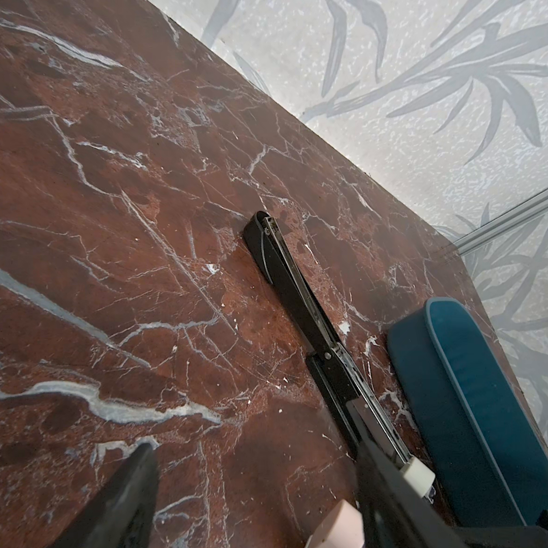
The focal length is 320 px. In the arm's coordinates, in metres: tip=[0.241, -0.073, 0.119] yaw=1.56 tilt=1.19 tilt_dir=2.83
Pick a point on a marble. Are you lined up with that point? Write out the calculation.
Marble: at (47, 159)
Spot straight below the gripper: (125, 491)
Offset right in the image: about -0.101 m
Offset up in the image: about 0.185 m
Image right, in the arm's axes = (cos(yaw), sin(yaw)) = (cos(1.56), sin(1.56)) = (0.011, 1.000)
Image up, in the arm's axes = (-sin(yaw), cos(yaw)) = (-1.000, 0.011)
Move = offset right * image right + offset up * image up = -0.101 * (0.011, 1.000) + 0.185 * (-1.000, 0.011) = (-0.186, -0.099) m
New position = tip + move = (0.241, -0.073) + (-0.186, -0.099) = (0.055, -0.172) m
Distance to move = sqrt((-0.186)^2 + (-0.099)^2) = 0.211 m
Lined up (within 0.02 m)? 0.211 >= 0.02, so no
